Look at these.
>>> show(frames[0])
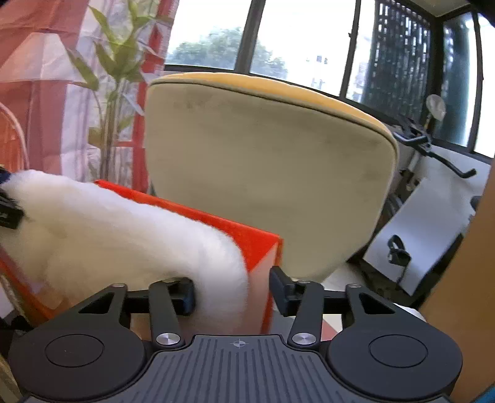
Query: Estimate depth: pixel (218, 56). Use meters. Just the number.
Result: 1.4
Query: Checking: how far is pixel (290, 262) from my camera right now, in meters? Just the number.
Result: 0.4
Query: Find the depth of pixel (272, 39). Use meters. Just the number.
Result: 1.3
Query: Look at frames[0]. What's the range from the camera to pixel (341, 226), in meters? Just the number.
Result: 0.4
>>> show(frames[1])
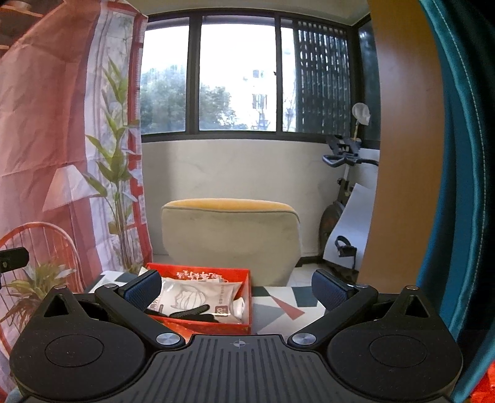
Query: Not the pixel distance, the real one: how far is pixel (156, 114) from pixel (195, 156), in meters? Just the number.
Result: 0.6
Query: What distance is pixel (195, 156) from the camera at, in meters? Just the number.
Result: 1.8
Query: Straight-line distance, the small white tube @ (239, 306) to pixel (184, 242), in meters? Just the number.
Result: 0.3
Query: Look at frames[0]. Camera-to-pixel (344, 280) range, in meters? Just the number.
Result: 1.3
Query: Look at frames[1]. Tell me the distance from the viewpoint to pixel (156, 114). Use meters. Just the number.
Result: 1.8
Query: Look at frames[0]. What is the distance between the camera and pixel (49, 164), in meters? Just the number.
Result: 0.5
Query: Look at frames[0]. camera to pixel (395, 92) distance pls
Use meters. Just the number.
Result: 1.3
